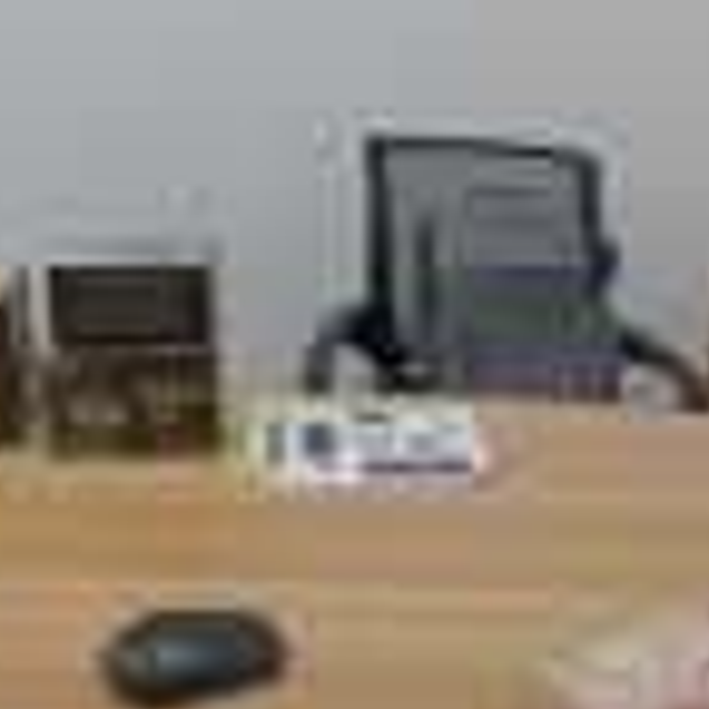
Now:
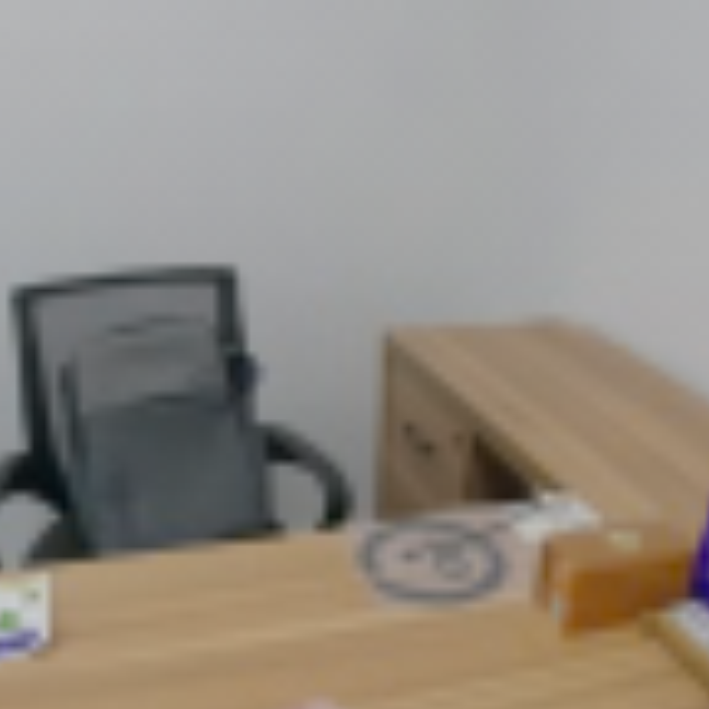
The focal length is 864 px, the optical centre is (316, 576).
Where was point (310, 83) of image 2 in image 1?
out of view
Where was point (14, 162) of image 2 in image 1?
[357, 18]
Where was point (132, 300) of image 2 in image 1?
[489, 168]
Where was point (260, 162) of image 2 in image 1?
[609, 60]
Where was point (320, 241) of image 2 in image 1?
[660, 150]
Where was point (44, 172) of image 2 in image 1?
[387, 33]
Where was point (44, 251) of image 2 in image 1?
[380, 112]
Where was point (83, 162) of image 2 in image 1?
[430, 29]
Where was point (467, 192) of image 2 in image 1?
out of view
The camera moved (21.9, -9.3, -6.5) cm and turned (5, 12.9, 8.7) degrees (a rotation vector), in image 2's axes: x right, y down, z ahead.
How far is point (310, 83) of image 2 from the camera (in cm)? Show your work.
In image 1: out of view, so can't triangulate
Depth by eye ≈ 166.7 cm
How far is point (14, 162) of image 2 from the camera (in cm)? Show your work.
In image 1: (357, 18)
Lens distortion: too large to triangulate
Depth by eye ≈ 159.3 cm
